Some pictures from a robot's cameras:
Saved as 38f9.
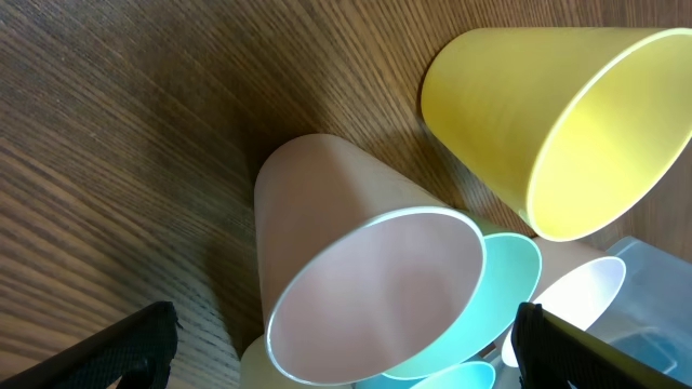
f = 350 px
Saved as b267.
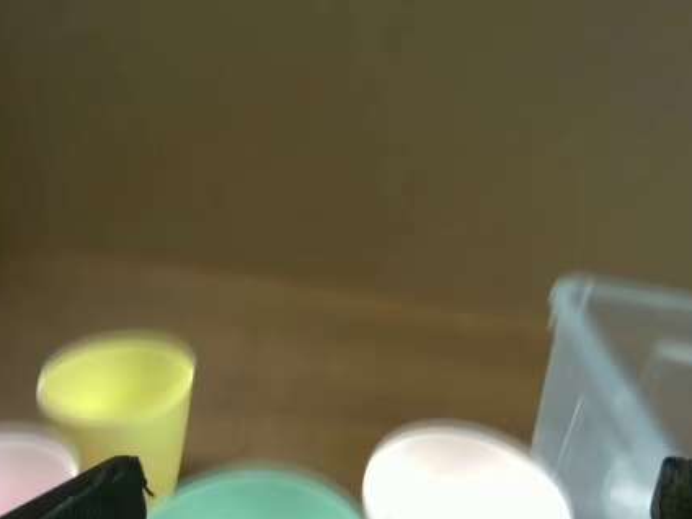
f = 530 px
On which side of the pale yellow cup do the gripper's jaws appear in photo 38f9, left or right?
Left.
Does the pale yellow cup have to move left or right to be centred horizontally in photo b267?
Right.
